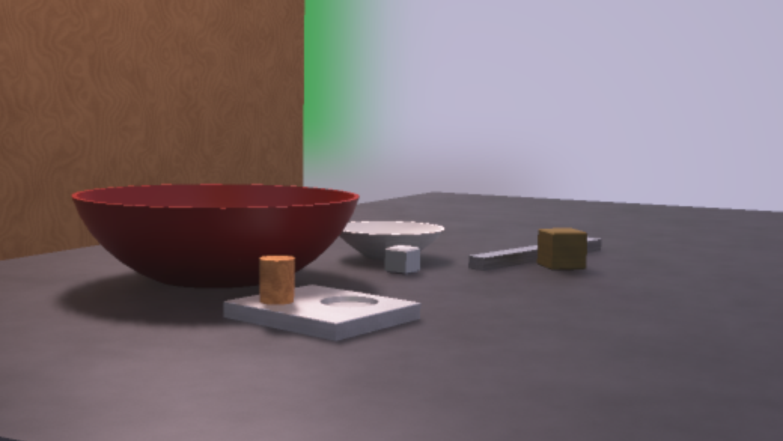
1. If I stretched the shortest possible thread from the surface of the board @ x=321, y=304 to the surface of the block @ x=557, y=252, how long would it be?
0.197 meters
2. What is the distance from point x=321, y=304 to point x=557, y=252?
0.242 meters
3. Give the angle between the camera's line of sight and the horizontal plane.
6°
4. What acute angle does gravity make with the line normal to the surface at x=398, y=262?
90°
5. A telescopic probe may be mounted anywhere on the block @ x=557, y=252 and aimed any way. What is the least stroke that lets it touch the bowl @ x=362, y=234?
0.074 meters
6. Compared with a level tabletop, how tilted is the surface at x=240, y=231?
63°
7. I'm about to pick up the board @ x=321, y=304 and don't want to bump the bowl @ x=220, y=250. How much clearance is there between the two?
0.029 meters
